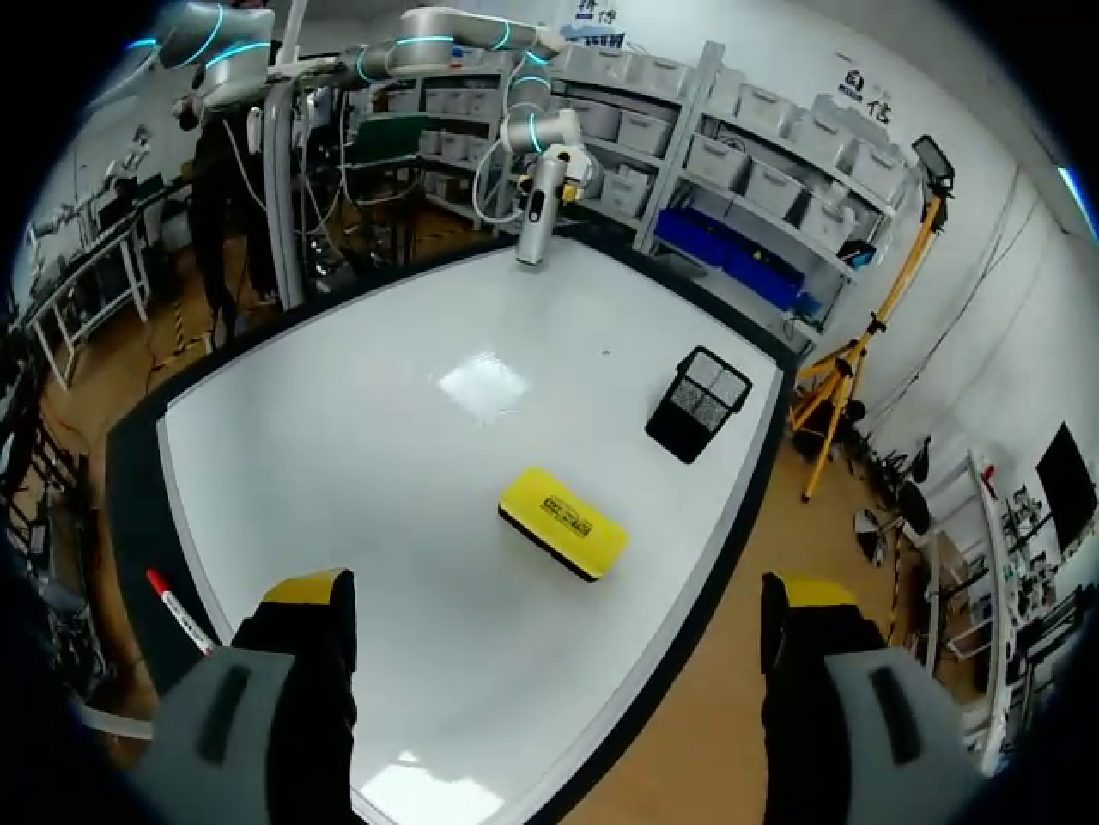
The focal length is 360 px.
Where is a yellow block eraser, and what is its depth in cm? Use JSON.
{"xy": [540, 506], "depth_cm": 29.6}
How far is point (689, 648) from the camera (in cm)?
25.9
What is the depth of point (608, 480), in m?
0.36
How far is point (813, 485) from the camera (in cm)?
147.3
